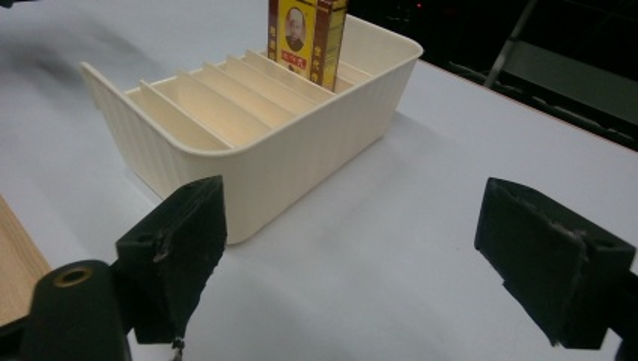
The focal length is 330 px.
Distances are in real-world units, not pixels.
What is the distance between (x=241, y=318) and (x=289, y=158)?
0.316 feet

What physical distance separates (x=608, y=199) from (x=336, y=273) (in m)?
0.294

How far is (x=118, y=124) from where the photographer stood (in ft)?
0.659

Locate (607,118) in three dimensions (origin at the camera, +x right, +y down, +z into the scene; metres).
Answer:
(1.505, -0.324, 1.693)

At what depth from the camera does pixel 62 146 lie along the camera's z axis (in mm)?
264

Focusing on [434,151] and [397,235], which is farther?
[434,151]

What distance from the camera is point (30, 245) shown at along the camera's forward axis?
20.0 centimetres

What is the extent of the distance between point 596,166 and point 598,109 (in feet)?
5.438

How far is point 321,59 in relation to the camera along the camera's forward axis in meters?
0.267

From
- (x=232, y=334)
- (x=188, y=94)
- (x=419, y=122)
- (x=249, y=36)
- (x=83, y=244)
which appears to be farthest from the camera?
(x=249, y=36)

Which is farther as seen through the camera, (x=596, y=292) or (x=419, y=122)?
(x=419, y=122)

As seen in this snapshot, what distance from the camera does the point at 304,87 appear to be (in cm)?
27.7

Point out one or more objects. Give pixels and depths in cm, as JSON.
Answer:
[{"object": "box", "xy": [306, 36], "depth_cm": 26.4}]

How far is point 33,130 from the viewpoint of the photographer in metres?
0.273

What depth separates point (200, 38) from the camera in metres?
0.447

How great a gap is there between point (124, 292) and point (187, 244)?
0.048 feet

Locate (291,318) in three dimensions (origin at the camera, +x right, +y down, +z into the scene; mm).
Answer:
(-16, 82, 193)

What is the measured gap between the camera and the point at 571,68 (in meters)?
1.520
